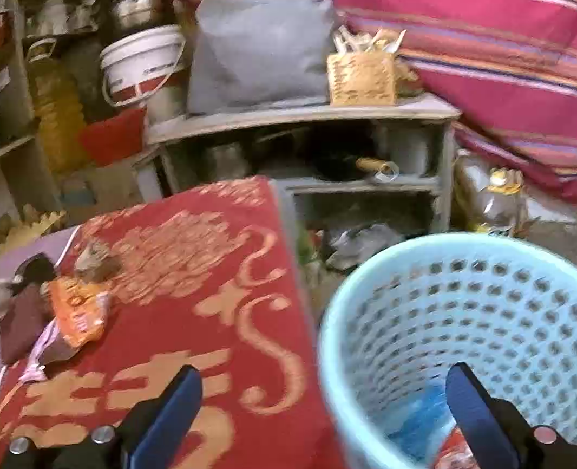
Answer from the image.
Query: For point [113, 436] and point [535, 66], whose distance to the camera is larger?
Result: point [535, 66]
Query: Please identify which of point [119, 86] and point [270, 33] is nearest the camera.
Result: point [270, 33]
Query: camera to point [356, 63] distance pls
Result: about 26.7 inches
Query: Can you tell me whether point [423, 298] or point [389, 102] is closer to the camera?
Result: point [423, 298]
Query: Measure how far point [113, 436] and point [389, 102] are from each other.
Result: about 30.4 inches
